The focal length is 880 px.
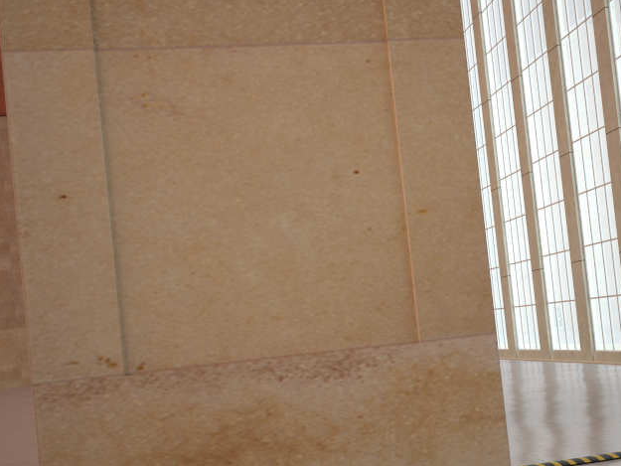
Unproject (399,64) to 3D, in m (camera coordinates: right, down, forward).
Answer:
(0.61, -1.15, 6.07)

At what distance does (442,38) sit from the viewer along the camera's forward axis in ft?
20.1

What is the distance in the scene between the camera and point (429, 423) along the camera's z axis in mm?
5791

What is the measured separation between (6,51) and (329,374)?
2856 millimetres

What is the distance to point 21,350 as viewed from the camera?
188ft

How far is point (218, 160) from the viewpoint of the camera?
584cm

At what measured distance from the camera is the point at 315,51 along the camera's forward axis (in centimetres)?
603

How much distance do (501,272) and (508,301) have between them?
1245 mm

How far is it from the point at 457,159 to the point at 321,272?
1.23 m

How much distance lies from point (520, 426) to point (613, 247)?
1550 cm

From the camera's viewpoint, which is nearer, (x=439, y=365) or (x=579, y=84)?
(x=439, y=365)

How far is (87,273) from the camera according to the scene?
5.60 m

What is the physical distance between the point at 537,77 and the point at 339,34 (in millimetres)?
25738

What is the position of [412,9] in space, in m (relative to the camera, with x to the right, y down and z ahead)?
(0.71, -1.53, 6.13)

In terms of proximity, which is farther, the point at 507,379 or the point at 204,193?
the point at 507,379

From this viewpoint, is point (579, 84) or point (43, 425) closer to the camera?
point (43, 425)

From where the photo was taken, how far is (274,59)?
5976 millimetres

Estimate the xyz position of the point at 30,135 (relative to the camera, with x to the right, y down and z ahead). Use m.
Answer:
(-1.73, -0.60, 5.66)

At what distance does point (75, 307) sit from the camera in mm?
5564

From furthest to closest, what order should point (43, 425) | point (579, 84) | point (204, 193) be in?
point (579, 84) → point (204, 193) → point (43, 425)

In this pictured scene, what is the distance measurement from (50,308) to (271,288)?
1373mm

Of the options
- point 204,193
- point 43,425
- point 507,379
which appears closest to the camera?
point 43,425

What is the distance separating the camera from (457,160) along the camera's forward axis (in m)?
6.05
